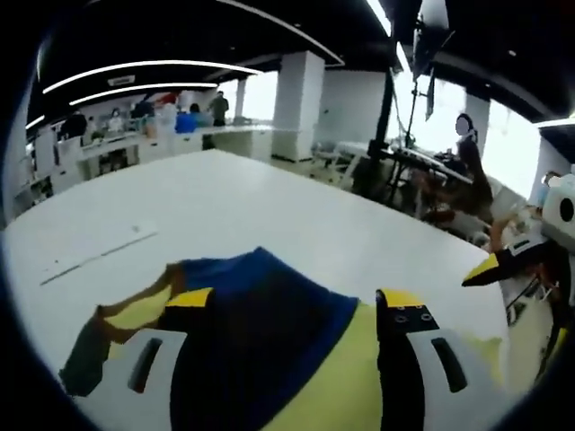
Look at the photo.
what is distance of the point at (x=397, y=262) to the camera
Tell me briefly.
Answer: Estimated at 26 cm.
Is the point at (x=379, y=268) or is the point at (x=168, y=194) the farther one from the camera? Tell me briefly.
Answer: The more distant is the point at (x=168, y=194).
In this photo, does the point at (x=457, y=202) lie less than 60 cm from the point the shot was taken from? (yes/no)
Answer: no
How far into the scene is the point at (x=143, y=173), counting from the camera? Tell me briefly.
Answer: 50 cm from the camera.
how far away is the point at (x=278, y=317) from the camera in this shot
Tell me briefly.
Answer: I'd say 16 cm.
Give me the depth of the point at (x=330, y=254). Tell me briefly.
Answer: Roughly 27 cm from the viewpoint.
